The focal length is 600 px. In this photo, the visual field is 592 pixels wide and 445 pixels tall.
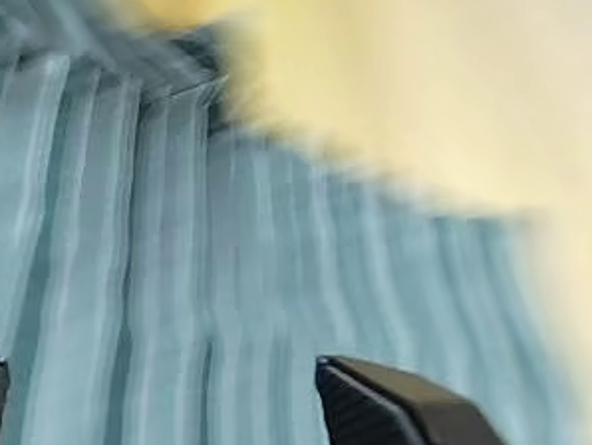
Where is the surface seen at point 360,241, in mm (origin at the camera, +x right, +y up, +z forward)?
(31, -10, 317)

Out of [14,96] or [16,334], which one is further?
[14,96]

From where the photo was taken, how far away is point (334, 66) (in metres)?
0.412

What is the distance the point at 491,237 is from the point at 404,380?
31.5 centimetres

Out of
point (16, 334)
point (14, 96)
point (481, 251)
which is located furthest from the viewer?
point (481, 251)

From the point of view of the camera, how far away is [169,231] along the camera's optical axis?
0.252m

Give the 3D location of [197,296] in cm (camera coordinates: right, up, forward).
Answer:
(-3.9, -2.9, 23.9)

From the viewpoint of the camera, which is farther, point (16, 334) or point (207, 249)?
point (207, 249)

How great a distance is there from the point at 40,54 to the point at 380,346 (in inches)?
8.05

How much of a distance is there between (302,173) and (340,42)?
0.473 feet

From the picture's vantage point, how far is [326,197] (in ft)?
1.066

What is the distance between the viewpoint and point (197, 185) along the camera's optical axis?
27.9 cm

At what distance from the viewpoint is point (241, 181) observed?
29.8cm

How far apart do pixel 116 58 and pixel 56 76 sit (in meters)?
0.039

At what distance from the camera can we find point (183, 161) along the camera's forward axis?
11.17 inches

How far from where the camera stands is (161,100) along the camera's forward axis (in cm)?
30.2

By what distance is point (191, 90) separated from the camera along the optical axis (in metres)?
0.319

